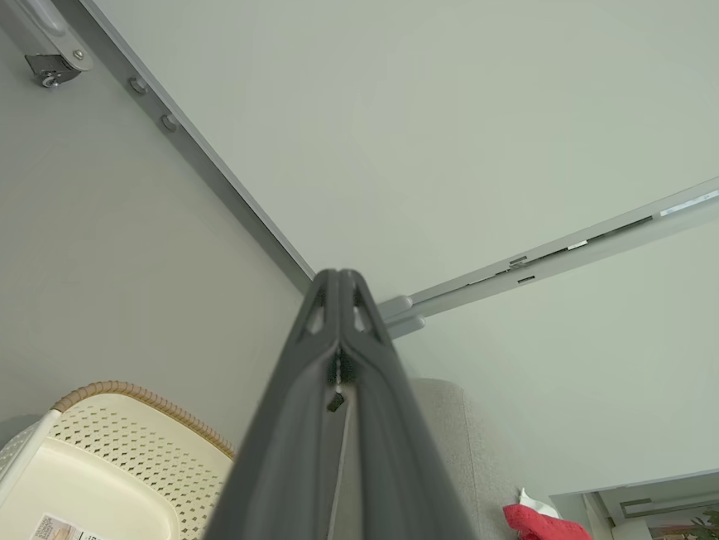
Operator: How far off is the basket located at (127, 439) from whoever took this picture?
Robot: It's about 42.4cm away.
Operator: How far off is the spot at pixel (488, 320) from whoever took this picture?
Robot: It's about 96.9cm away.
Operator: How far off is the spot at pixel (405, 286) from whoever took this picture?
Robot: It's about 93.3cm away.
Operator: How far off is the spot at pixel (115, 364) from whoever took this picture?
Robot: It's about 52.6cm away.
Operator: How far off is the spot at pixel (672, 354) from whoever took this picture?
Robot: It's about 97.8cm away.
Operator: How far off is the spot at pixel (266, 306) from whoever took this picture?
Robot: It's about 85.3cm away.
